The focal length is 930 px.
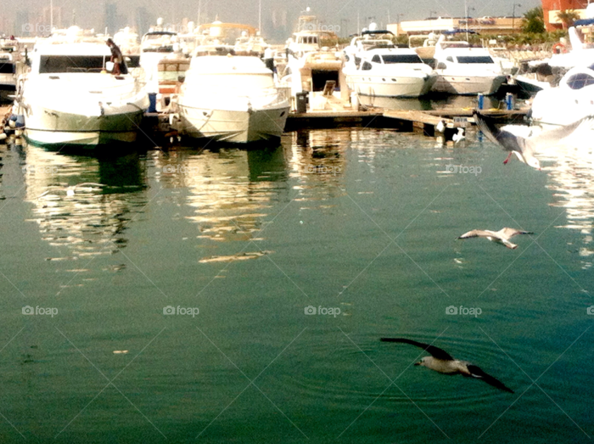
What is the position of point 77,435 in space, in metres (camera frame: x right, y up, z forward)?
(-2.11, -2.05, 9.00)

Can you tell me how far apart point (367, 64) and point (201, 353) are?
125 feet

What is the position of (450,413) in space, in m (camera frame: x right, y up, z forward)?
(1.54, -1.91, 9.29)

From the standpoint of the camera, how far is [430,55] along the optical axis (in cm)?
7249

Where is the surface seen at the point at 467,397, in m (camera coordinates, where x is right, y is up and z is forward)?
(1.75, -1.81, 9.59)

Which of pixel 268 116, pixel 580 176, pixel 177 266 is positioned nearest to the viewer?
pixel 177 266

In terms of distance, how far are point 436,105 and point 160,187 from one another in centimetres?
2528

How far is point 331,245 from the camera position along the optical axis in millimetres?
15765

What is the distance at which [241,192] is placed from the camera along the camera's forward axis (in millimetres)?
20699

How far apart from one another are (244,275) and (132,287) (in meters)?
1.66

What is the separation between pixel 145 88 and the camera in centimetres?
2811

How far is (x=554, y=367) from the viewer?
34.1 ft

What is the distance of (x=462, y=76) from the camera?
48689 millimetres

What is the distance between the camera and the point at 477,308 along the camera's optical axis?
12336mm

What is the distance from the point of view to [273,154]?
1053 inches

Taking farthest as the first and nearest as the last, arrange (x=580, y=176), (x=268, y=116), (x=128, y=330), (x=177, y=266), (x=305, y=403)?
(x=268, y=116) > (x=580, y=176) > (x=177, y=266) > (x=128, y=330) > (x=305, y=403)

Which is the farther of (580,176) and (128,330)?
(580,176)

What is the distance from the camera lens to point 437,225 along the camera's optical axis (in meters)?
17.2

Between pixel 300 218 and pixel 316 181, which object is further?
pixel 316 181

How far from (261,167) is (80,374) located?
14439 millimetres

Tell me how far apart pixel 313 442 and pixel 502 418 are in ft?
6.34

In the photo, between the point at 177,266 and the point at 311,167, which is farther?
the point at 311,167

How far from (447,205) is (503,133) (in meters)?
4.11
